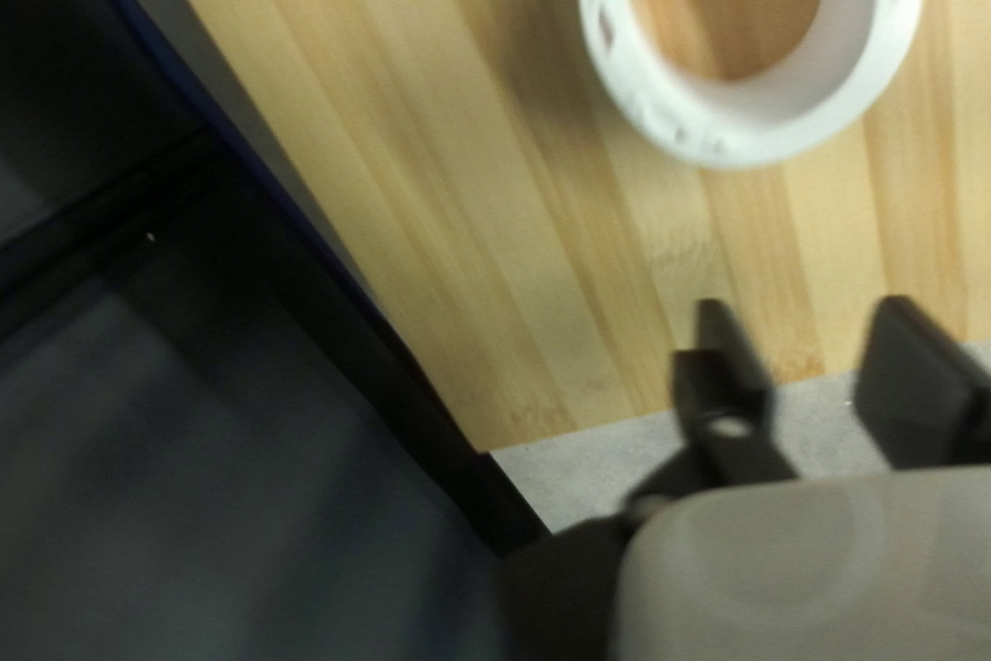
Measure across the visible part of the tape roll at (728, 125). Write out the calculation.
True size: about 5.6 cm
Edge pixels: (605, 84), (887, 84)
Apparent size = 887 - 605 = 282 px
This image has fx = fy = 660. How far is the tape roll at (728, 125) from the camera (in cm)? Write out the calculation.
Distance from the camera = focal length * true size / apparent size = 660 * 5.6 / 282 = 13.1 cm
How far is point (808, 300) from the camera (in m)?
0.204
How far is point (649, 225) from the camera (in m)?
0.194
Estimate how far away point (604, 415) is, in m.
0.239
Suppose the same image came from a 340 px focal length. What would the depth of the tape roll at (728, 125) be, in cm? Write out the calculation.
Distance from the camera = focal length * true size / apparent size = 340 * 5.6 / 282 = 6.8 cm
